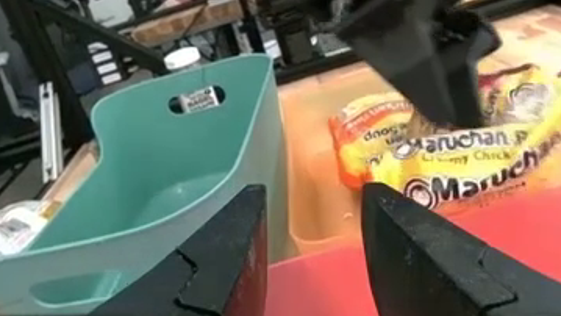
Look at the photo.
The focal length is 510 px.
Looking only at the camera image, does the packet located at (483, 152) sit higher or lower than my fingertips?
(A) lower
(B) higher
B

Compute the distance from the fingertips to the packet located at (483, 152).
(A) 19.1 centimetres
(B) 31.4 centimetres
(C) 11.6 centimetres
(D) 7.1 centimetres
A

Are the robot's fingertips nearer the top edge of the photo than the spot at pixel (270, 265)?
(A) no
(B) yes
B

